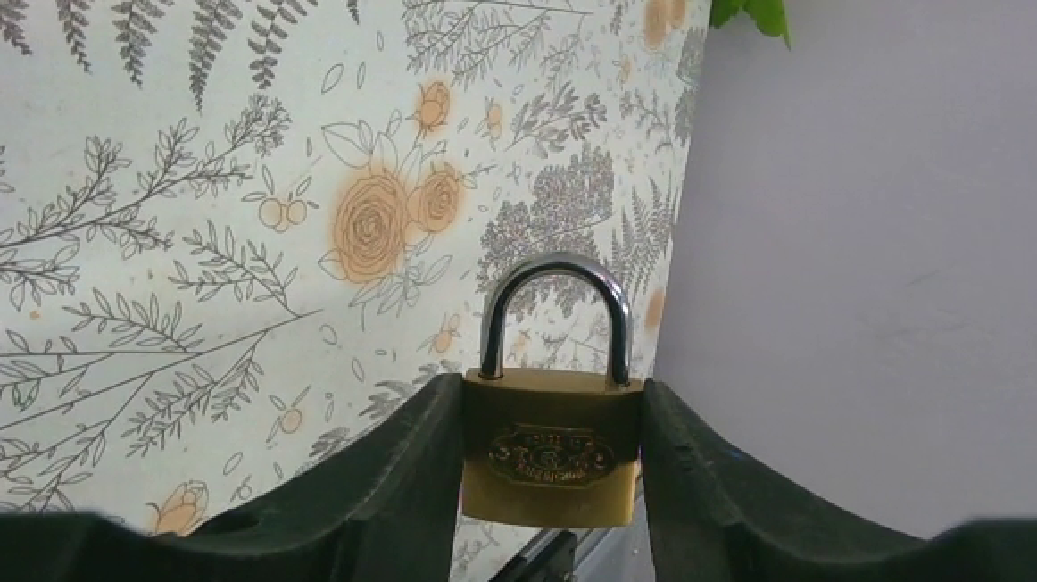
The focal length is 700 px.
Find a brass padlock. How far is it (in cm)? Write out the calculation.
Position in the image: (548, 432)
Edge pixels: (552, 254), (552, 527)
Size in the image = 527 - 254 = 273 px
True size ≈ 5.7 cm
Depth = focal length * true size / size in the image = 700 * 5.7 / 273 = 14.6 cm
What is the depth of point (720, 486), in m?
0.09
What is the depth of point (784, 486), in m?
0.09
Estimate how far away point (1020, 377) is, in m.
0.53
